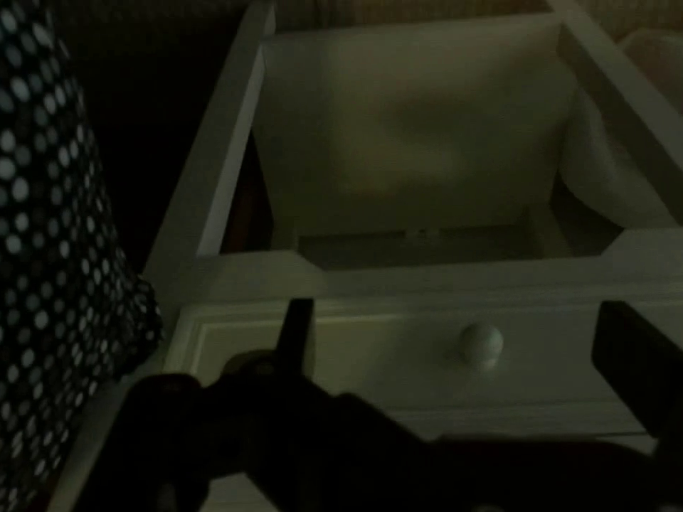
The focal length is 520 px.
the round white knob at column 481, row 346 z distance from camera:
22.5 cm
the top drawer at column 386, row 372 z distance from camera:
23.7 cm
the point at column 82, row 321 z distance from camera:
17.5 cm
the point at column 545, row 358 z distance from camera:
23.2 cm
the point at column 400, row 94 z distance from camera:
54.3 cm
the point at column 484, row 52 z distance from camera:
51.6 cm
the point at column 364, row 228 depth beyond the point at column 490, row 123:
9.6 cm
